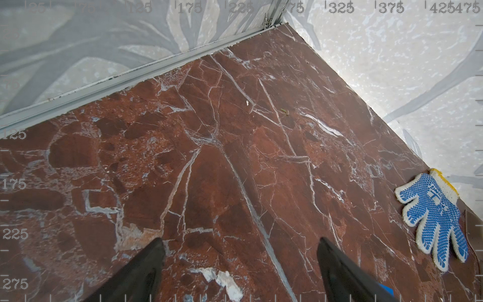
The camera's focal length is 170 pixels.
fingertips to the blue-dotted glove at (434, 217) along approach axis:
16.7 centimeters
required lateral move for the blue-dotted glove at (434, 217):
Right
